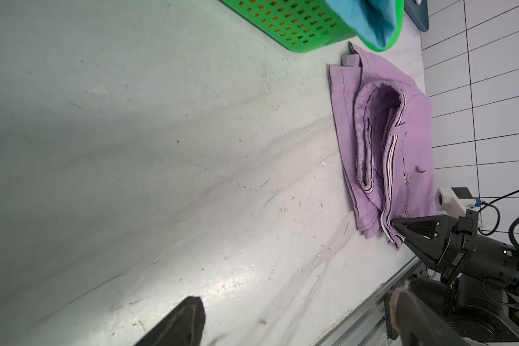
### is the lilac folded pants at x=376, y=127 on the gripper's right side
Yes

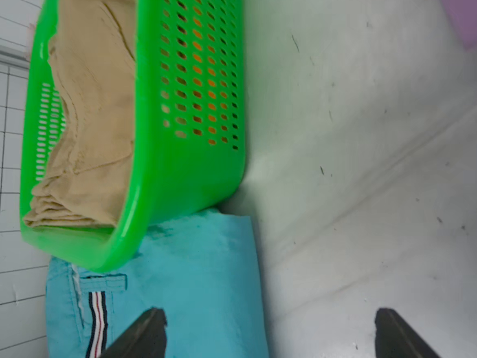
### is the light blue pants at x=193, y=282 on the gripper's right side
No

